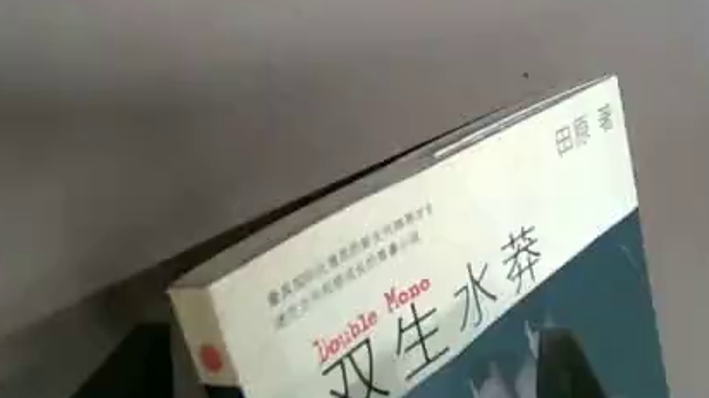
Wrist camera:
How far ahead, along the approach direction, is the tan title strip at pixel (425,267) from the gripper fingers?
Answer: 1.6 cm or so.
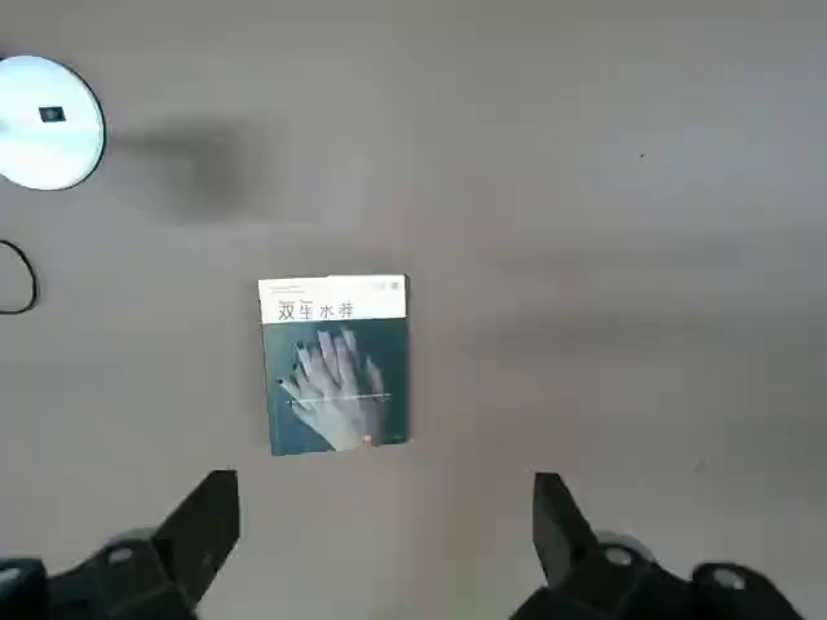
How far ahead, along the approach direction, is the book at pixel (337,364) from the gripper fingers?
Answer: 42.6 cm or so.
